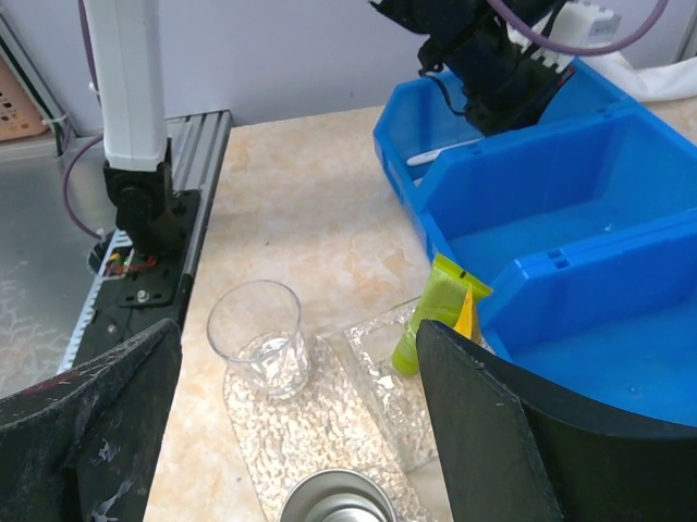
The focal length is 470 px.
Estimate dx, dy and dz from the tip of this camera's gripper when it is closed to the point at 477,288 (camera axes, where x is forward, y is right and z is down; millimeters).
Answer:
(179, 102, -3)

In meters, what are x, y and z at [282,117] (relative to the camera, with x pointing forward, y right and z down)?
(0.823, -0.117, -0.252)

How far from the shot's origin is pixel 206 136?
2.475 feet

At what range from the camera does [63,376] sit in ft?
0.302

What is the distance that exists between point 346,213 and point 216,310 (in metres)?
0.247

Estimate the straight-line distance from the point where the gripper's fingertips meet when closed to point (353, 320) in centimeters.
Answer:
35.0

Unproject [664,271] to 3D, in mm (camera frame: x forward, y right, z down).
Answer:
(409, 263, 9)

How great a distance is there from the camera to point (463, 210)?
0.509m

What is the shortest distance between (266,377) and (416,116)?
1.213 feet

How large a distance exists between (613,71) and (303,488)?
0.637 meters

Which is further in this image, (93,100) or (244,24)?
(93,100)

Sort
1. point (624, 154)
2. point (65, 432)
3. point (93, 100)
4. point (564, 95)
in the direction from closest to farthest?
point (65, 432)
point (624, 154)
point (564, 95)
point (93, 100)

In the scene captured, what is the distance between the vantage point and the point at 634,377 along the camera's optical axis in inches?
16.60

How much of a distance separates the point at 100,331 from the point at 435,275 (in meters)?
0.391

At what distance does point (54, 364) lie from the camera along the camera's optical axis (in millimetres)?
495

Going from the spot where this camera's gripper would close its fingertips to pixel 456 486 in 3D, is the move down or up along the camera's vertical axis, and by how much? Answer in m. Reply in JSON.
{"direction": "down", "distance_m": 0.033}

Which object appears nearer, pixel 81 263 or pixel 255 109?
pixel 81 263

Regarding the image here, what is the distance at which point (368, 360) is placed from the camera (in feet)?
1.223

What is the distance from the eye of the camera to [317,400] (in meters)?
0.439

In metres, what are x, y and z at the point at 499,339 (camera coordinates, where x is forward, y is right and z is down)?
(0.389, 0.121, 0.064)

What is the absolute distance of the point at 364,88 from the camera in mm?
785

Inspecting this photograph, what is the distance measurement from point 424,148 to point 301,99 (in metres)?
0.276

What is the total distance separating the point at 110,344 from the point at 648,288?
53.2cm

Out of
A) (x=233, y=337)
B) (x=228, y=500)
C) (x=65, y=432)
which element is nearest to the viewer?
(x=65, y=432)

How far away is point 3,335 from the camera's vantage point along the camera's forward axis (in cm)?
52.8

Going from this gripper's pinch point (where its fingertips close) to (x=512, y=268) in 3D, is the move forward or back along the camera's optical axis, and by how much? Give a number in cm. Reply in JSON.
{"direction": "forward", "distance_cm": 23.5}
